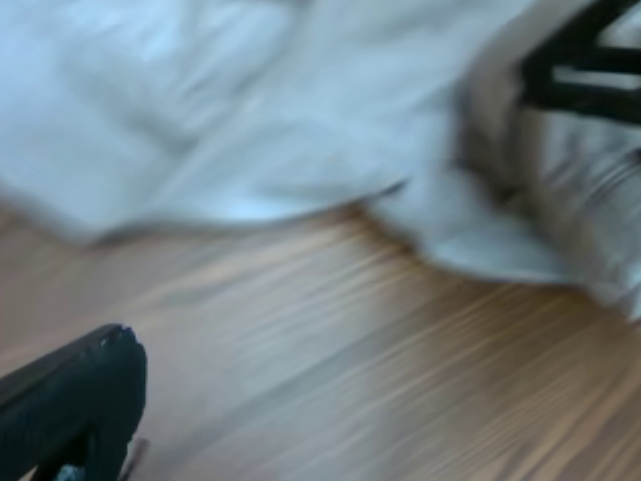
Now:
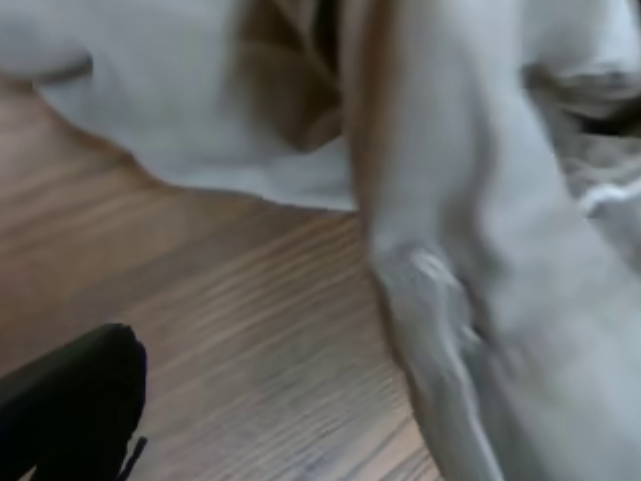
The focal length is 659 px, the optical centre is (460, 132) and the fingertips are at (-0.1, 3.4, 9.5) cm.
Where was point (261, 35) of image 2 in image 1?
[466, 168]
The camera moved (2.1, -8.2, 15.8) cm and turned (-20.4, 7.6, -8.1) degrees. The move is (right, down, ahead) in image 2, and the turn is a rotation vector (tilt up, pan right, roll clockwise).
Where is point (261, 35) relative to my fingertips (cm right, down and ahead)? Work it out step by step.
In image 1: (466, 168)
Lens distortion: small
Corrected for the turn = (466, 168) rotated by (20.4, -7.6, 8.1) degrees = (388, -79)
Parallax in x = 388 − 261 = 127 px
Pixels from centre = 388 − 460 = -72 px
Depth = (focal length × move right − pixels from centre × move ahead) ÷ parallax = (659 × 2.1 − (-72) × 15.8) ÷ 127 = (1383.9 − (-1137.6)) ÷ 127 = 2521.5 ÷ 127 = 19.9 cm
Right of the camera = (x − centre x) × depth ÷ focal length = (261 − 460) × 19.9 ÷ 659 = -6.0 cm
Down from the camera = (y − centre y) × depth ÷ focal length = (35 − 132) × 19.9 ÷ 659 = -2.9 cm
Offset = (right, down, depth) − fingertips = (-6.0, -2.9, 19.9) − (-0.1, 3.4, 9.5) = (-5.9, -6.3, 10.4) cm
Would the fingertips close on that exact spot? no
